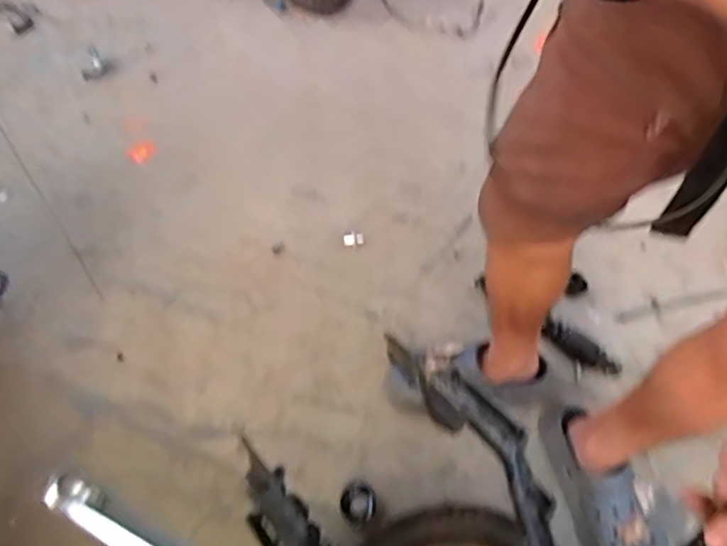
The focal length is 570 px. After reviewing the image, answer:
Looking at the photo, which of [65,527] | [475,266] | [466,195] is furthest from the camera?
[466,195]

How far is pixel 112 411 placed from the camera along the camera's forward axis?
950 millimetres

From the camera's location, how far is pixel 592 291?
3.424 ft

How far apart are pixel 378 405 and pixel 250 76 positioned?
1.019 metres

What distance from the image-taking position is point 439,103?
4.717 feet

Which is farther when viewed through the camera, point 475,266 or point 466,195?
point 466,195

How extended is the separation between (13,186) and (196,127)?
0.415m

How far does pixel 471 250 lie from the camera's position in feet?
3.748

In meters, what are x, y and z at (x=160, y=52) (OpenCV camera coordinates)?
(-0.551, -0.600, 1.563)

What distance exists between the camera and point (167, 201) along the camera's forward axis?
1252mm

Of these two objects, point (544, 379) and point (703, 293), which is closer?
point (544, 379)

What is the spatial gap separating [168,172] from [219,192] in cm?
14.4

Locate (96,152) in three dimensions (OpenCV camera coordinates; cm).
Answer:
(-62.4, -28.1, 134.7)

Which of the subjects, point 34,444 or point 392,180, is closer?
point 34,444

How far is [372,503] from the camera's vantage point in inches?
32.77

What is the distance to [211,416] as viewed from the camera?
0.944 m

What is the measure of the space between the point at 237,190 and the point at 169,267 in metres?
0.237

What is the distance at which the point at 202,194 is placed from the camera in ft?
4.124

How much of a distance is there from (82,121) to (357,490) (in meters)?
1.117

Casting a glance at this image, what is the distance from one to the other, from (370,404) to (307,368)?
0.128 m

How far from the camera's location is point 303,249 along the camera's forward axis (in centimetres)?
113.9

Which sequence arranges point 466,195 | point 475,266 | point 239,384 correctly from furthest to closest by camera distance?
point 466,195
point 475,266
point 239,384

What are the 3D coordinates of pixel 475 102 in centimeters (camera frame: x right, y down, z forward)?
(28.1, -42.7, 141.4)
